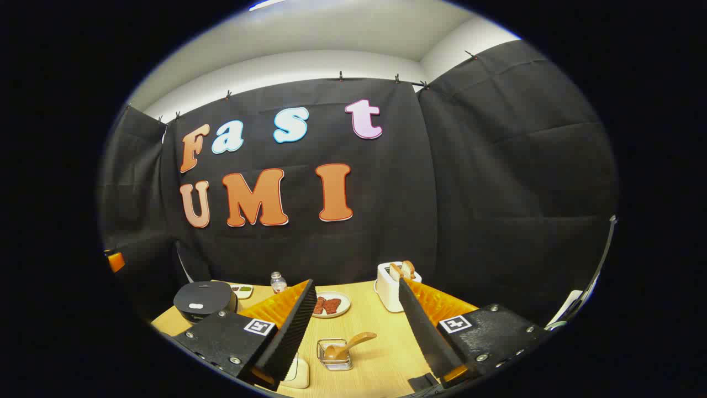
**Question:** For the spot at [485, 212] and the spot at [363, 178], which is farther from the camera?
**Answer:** the spot at [363, 178]

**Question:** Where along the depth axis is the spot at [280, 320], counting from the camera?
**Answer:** 7.6 centimetres

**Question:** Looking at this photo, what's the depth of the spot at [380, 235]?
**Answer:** 90.2 centimetres

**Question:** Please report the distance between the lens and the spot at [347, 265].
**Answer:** 88.0 centimetres

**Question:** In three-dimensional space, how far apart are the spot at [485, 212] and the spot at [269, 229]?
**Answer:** 104.7 centimetres

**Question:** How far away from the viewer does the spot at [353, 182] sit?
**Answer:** 87.6 centimetres

